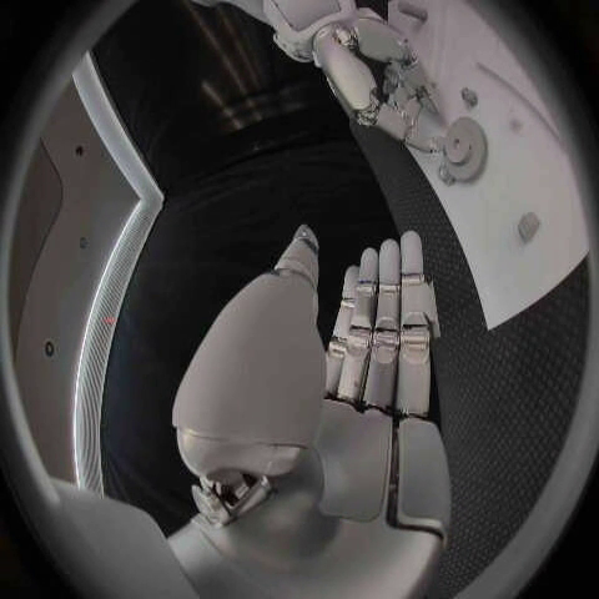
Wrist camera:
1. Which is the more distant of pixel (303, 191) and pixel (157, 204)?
pixel (157, 204)
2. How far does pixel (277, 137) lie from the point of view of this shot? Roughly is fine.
approx. 124 cm
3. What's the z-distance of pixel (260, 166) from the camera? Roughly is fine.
approx. 124 cm
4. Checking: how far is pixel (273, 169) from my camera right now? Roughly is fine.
approx. 119 cm
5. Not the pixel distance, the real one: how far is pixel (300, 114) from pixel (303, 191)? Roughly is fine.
approx. 66 cm
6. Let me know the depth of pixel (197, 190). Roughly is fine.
approx. 127 cm
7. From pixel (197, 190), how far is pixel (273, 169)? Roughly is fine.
approx. 74 cm
